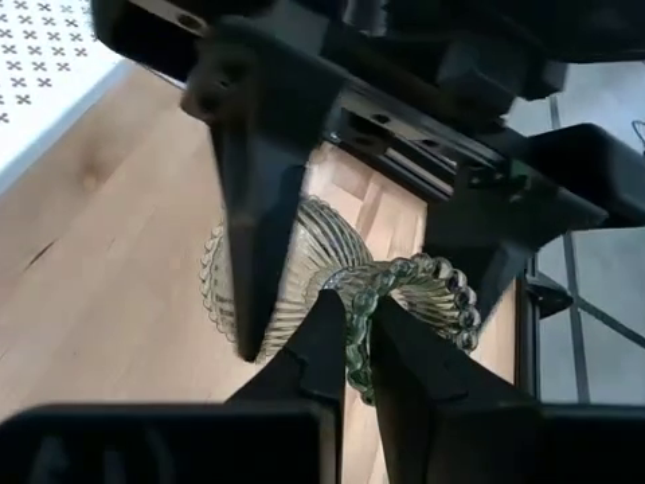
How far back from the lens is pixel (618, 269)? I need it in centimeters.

246.4 centimeters

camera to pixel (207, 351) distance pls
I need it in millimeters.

354 millimeters

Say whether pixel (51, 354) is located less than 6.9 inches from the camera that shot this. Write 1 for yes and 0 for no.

0

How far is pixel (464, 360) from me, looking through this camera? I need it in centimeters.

7.1 centimeters

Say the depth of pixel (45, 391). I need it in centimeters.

29.1 centimeters

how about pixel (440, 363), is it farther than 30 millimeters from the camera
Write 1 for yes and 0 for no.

1

